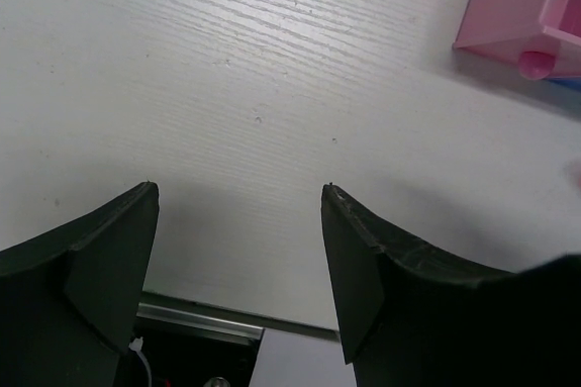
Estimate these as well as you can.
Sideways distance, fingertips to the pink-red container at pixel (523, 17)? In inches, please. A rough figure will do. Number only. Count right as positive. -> +6
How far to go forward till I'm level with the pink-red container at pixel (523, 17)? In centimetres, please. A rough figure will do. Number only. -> 11
